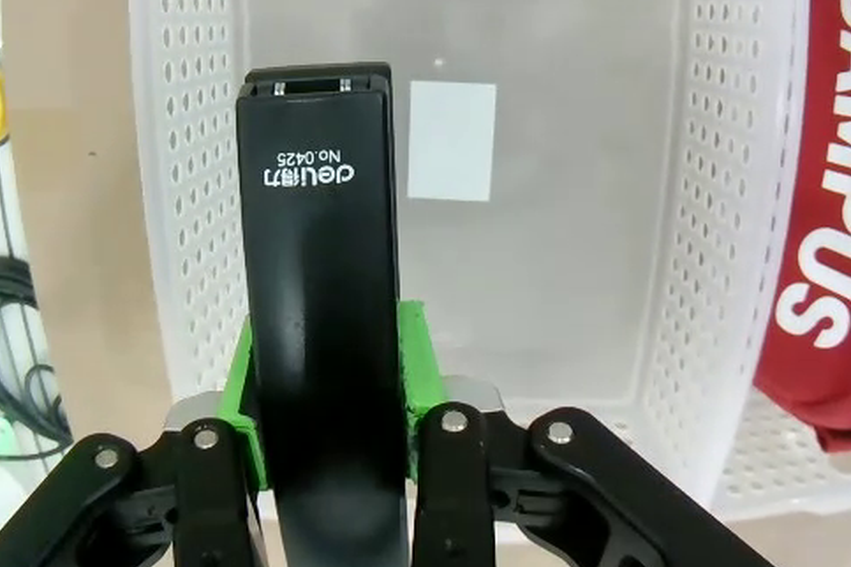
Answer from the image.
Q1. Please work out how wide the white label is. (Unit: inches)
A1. 1.4

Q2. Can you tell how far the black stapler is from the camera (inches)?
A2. 4.4

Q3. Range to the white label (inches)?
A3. 10.3

